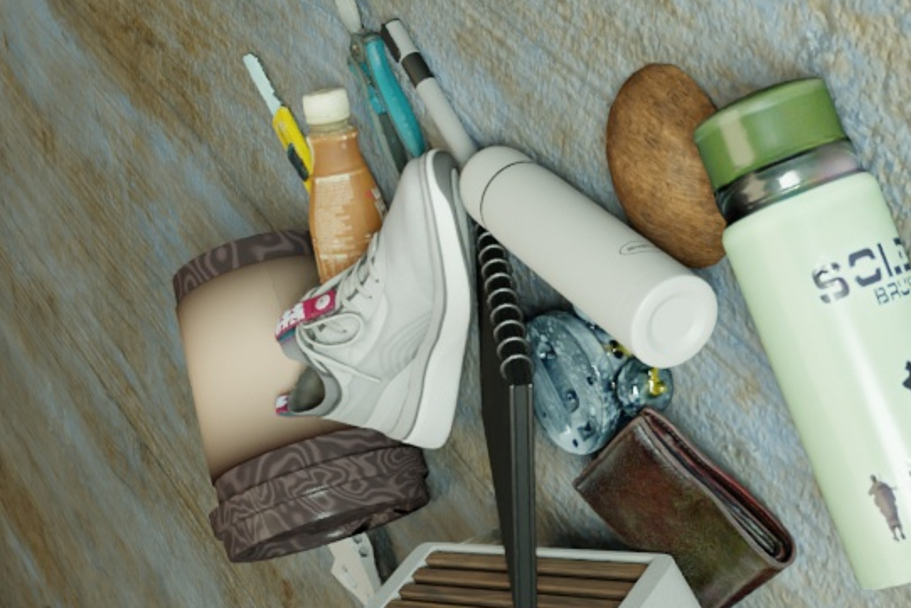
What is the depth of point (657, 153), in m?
0.821
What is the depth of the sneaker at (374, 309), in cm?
104.4
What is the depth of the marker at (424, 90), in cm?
102.0
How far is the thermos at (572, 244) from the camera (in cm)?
87.9
